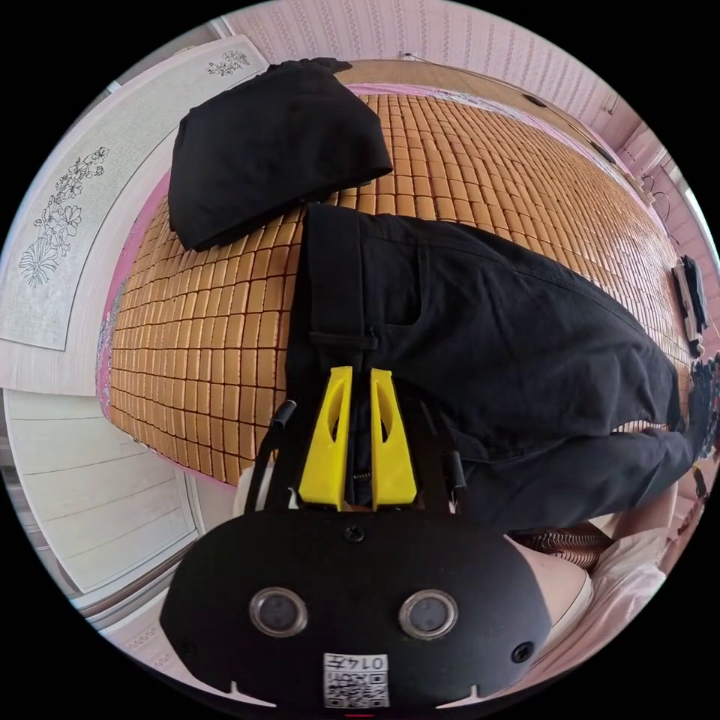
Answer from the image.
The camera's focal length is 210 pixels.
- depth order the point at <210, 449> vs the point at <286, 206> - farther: point at <210, 449>
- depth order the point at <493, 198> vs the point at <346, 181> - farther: point at <493, 198>
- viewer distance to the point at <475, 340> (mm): 161
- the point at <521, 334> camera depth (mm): 160
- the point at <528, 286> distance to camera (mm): 164
